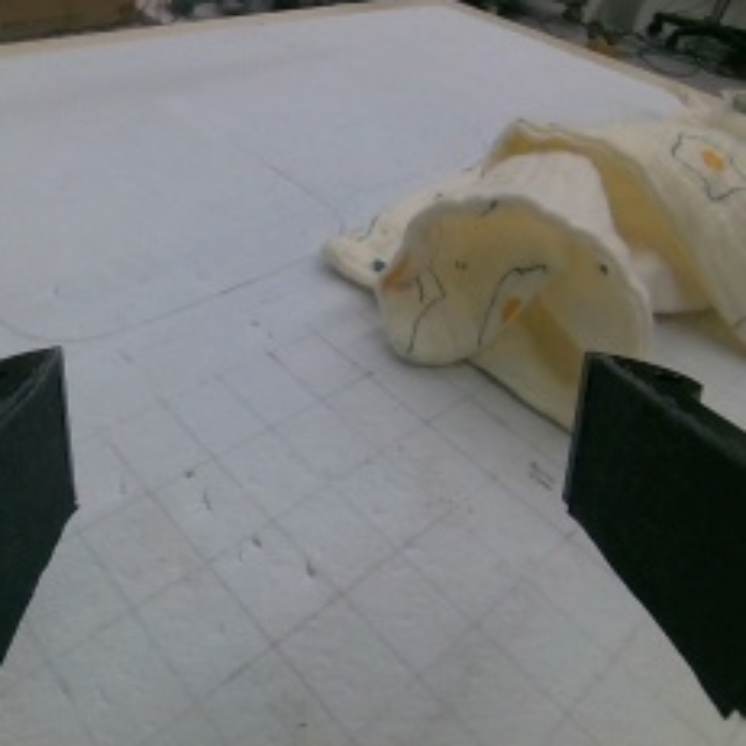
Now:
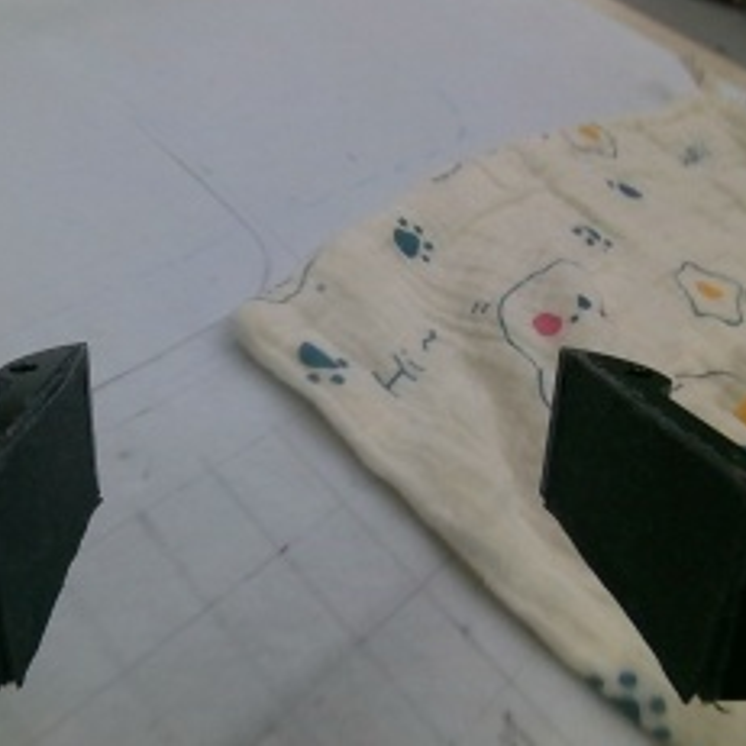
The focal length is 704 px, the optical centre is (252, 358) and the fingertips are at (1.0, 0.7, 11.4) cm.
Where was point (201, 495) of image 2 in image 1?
[310, 345]
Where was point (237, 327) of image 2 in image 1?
[328, 254]
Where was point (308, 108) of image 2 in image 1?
[362, 130]
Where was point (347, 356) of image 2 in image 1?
[406, 268]
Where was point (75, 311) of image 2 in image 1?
[213, 249]
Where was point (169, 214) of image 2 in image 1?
[269, 195]
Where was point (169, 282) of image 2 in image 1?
[275, 232]
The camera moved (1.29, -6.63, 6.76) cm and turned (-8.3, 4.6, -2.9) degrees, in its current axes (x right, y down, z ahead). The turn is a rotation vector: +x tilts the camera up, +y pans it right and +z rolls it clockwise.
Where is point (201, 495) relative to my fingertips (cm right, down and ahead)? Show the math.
Match in image 1: (310, 345)
Lens distortion: small
Corrected for the turn = (310, 345) rotated by (8.3, -4.6, 2.9) degrees = (257, 244)
Disparity in y = 244 − 495 = -251 px
Pixels from centre = 244 − 358 = -114 px
Depth = (focal length × move down − pixels from centre × move ahead) / disparity = (704 × (-6.63) − (-114) × 6.76) / (-251) = (-4667.52 − (-770.64)) / (-251) = -3896.88 / (-251) = 15.5 cm
Right of the camera = (x − centre x) × depth / focal length = (201 − 252) × 15.5 / 704 = -1.1 cm
Down from the camera = (y − centre y) × depth / focal length = (495 − 358) × 15.5 / 704 = 3.0 cm
From the fingertips = (right, down, depth) − fingertips = (-1.1, 3.0, 15.5) − (1.0, 0.7, 11.4) = (-2.1, 2.3, 4.1) cm
Would closing now pinch that exact spot? no
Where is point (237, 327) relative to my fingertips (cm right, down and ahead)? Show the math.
Match in image 1: (328, 254)
Lens distortion: small
Corrected for the turn = (328, 254) rotated by (8.3, -4.6, 2.9) degrees = (281, 150)
Disparity in y = 150 − 327 = -177 px
Pixels from centre = 150 − 358 = -208 px
Depth = (focal length × move down − pixels from centre × move ahead) / disparity = (704 × (-6.63) − (-208) × 6.76) / (-177) = (-4667.52 − (-1406.08)) / (-177) = -3261.44 / (-177) = 18.4 cm
Right of the camera = (x − centre x) × depth / focal length = (237 − 252) × 18.4 / 704 = -0.4 cm
Down from the camera = (y − centre y) × depth / focal length = (327 − 358) × 18.4 / 704 = -0.8 cm
From the fingertips = (right, down, depth) − fingertips = (-0.4, -0.8, 18.4) − (1.0, 0.7, 11.4) = (-1.4, -1.5, 7.0) cm
Would closing now pinch that exact spot? no
